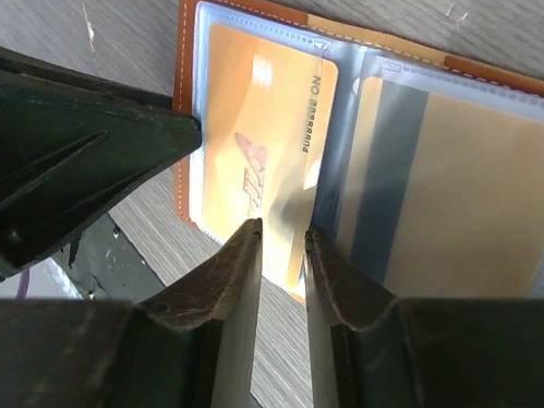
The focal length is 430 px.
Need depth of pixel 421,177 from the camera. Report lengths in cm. about 11.4 centimeters
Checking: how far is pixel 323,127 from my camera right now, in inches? about 5.1 inches
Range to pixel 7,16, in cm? about 27.7 centimeters
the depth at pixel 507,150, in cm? about 9.7 centimeters
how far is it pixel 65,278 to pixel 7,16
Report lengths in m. about 0.194 meters
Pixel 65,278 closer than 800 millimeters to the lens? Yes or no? yes
